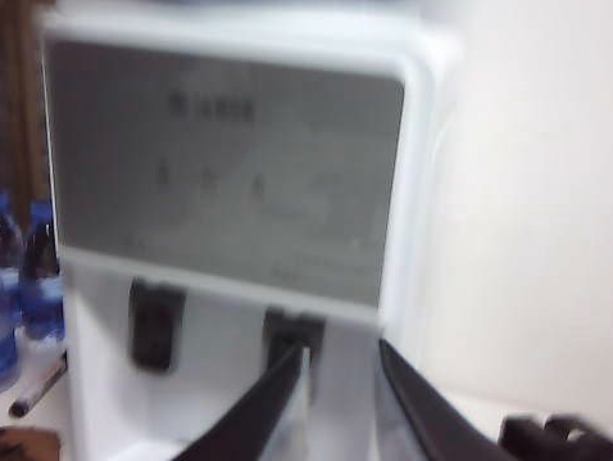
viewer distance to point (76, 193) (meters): 0.406
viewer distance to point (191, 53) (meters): 0.350
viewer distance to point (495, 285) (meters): 0.638
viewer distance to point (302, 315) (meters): 0.411
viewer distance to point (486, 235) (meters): 0.622
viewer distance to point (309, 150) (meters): 0.346
